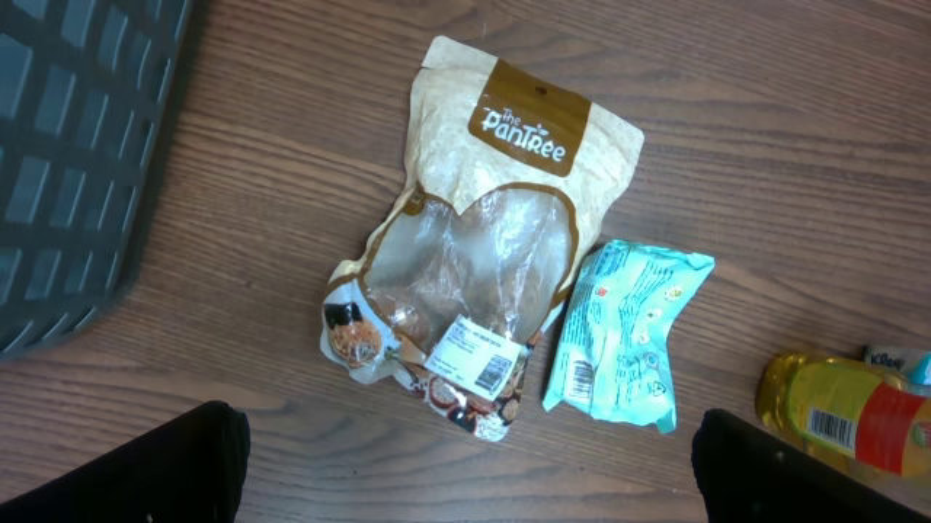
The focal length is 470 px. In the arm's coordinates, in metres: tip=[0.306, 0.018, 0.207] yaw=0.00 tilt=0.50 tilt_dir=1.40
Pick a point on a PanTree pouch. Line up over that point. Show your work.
PanTree pouch: pixel (441, 305)
Where the gripper would land: (435, 332)
Offset right in the picture ≈ 0.004 m
Offset up in the picture ≈ 0.016 m
Picture right, in the arm's axes = (cos(yaw), sin(yaw)) = (cos(0.00), sin(0.00)) = (1.000, 0.000)
Picture up, in the arm's axes = (-sin(yaw), cos(yaw)) = (0.000, 1.000)
Move = offset right × picture right + offset up × picture up = 0.004 × (1.000, 0.000) + 0.016 × (0.000, 1.000) = (0.004, 0.016) m
New position = tip + move = (0.306, 0.018) + (0.004, 0.016) = (0.310, 0.034) m
Distance to move = √(0.004² + 0.016²) = 0.016 m
Lined up before the move (within 0.02 m)? 0.016 < 0.02, so yes
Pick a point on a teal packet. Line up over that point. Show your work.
Teal packet: pixel (637, 284)
Where the gripper would land: (435, 332)
Offset right in the picture ≈ 0.123 m
Offset up in the picture ≈ 0.030 m
Picture right, in the arm's axes = (cos(yaw), sin(yaw)) = (cos(0.00), sin(0.00)) = (1.000, 0.000)
Picture up, in the arm's axes = (-sin(yaw), cos(yaw)) = (0.000, 1.000)
Move = offset right × picture right + offset up × picture up = 0.123 × (1.000, 0.000) + 0.030 × (0.000, 1.000) = (0.123, 0.030) m
New position = tip + move = (0.306, 0.018) + (0.123, 0.030) = (0.429, 0.048) m
Distance to move = √(0.123² + 0.030²) = 0.127 m
Lined up before the move (within 0.02 m)? 0.127 ≥ 0.02, so no
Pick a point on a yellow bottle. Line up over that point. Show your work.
Yellow bottle: pixel (845, 408)
Where the gripper would land: (435, 332)
Offset right in the picture ≈ 0.234 m
Offset up in the picture ≈ -0.041 m
Picture right, in the arm's axes = (cos(yaw), sin(yaw)) = (cos(0.00), sin(0.00)) = (1.000, 0.000)
Picture up, in the arm's axes = (-sin(yaw), cos(yaw)) = (0.000, 1.000)
Move = offset right × picture right + offset up × picture up = 0.234 × (1.000, 0.000) + (-0.041) × (0.000, 1.000) = (0.234, -0.041) m
New position = tip + move = (0.306, 0.018) + (0.234, -0.041) = (0.540, -0.023) m
Distance to move = √(0.234² + (-0.041)²) = 0.238 m
Lined up before the move (within 0.02 m)? 0.238 ≥ 0.02, so no
